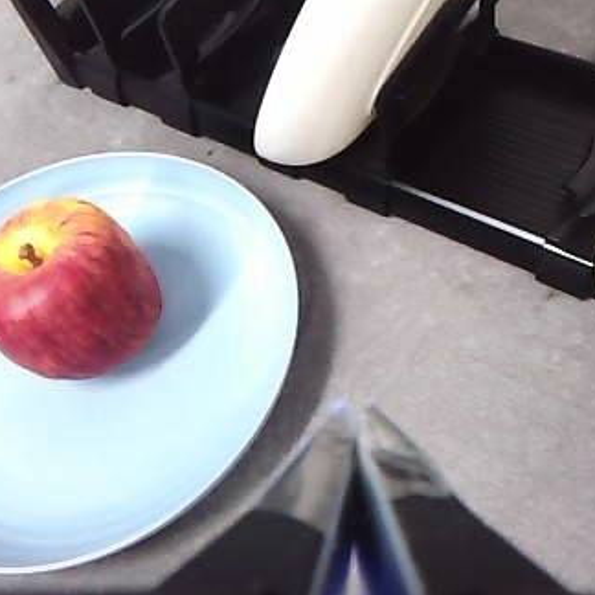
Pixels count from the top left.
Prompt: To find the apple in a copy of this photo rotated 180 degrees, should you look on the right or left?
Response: right

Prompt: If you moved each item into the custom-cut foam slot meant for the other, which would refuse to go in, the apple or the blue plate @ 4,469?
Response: the blue plate

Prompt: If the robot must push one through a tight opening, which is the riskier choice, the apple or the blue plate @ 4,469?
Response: the blue plate

